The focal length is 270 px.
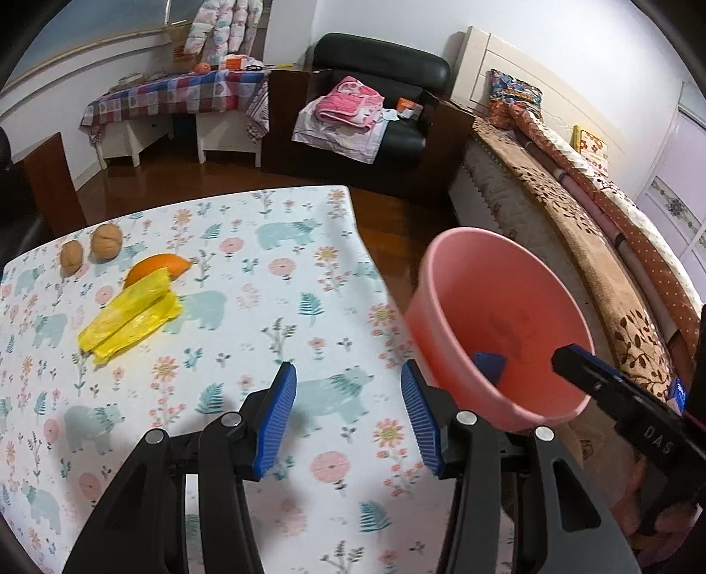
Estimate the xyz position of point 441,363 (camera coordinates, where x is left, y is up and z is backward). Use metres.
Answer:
(-0.065, -0.045, -0.182)

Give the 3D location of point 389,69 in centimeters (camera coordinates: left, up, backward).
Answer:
(-22.0, 129.1, -111.1)

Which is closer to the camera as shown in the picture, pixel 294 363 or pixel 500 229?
pixel 294 363

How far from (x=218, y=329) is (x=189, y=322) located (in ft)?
0.088

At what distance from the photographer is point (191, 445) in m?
0.066

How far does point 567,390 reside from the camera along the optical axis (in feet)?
0.673

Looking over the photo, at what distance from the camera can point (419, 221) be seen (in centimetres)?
118.6

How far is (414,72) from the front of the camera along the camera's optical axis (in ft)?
3.666

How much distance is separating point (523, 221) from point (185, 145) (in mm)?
1912

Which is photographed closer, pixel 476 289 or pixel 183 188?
pixel 476 289

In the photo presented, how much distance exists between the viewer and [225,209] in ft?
0.849

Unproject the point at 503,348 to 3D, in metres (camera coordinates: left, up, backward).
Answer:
(-0.223, -0.071, -0.349)

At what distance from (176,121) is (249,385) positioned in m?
2.095

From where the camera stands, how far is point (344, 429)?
0.164 m

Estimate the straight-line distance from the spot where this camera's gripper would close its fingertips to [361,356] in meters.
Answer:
0.070

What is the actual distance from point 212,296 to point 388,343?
0.483 ft

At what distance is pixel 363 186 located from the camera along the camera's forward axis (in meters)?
1.229

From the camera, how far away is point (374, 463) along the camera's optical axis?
5.96 inches

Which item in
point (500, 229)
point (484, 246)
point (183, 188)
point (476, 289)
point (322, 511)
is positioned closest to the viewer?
point (322, 511)

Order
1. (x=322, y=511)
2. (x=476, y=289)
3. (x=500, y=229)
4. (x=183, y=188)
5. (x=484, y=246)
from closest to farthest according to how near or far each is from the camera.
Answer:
(x=322, y=511) < (x=484, y=246) < (x=476, y=289) < (x=500, y=229) < (x=183, y=188)

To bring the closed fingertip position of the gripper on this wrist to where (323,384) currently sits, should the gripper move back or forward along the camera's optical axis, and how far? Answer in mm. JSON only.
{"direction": "forward", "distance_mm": 50}

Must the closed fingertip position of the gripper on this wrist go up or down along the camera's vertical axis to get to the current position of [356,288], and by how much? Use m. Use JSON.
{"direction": "up", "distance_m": 0.044}

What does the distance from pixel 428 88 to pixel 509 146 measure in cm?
70.4

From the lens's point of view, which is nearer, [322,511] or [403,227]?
[322,511]

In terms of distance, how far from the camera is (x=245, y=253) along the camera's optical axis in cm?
23.7

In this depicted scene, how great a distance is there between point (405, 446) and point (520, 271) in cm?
26.1

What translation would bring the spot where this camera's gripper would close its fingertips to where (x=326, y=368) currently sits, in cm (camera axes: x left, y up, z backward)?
(1.7, -1.4, -5.8)
